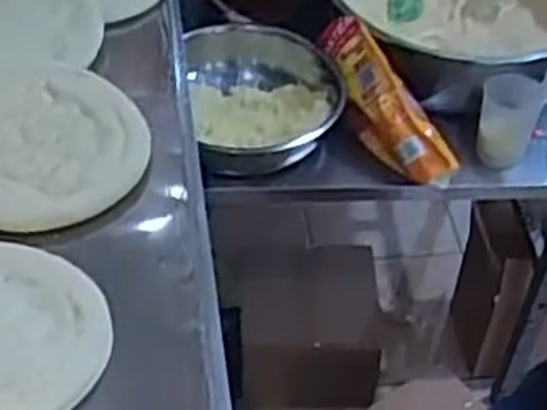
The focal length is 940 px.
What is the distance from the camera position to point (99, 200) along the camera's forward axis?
832mm

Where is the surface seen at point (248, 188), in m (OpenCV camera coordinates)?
(-0.032, -0.021, 1.227)

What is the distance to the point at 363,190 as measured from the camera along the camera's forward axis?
1.226m

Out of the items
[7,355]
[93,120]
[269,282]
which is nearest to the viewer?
[7,355]

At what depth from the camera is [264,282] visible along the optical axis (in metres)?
1.632

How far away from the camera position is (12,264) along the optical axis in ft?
2.511

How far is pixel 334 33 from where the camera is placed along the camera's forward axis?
129.9 cm

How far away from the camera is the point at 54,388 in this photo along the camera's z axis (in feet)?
2.247

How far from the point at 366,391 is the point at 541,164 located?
0.561 meters

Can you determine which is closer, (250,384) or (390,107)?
(390,107)

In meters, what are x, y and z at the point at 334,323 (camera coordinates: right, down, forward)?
(0.109, 0.212, 1.677)

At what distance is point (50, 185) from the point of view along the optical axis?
837 millimetres

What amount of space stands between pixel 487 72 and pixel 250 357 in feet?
1.833

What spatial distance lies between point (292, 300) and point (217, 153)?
1.779 ft

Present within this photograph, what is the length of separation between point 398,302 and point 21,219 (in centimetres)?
113.0

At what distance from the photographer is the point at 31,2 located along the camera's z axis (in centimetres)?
105.1

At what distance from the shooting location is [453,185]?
1.238 m

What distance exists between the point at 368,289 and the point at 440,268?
0.259 meters

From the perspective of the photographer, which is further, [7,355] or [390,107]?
[390,107]

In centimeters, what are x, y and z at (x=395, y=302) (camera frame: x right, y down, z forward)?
(23.9, 19.0, 182.9)

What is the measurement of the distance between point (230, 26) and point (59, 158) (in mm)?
562

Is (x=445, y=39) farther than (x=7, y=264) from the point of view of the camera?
Yes

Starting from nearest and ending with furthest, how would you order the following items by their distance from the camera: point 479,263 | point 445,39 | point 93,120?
1. point 93,120
2. point 445,39
3. point 479,263
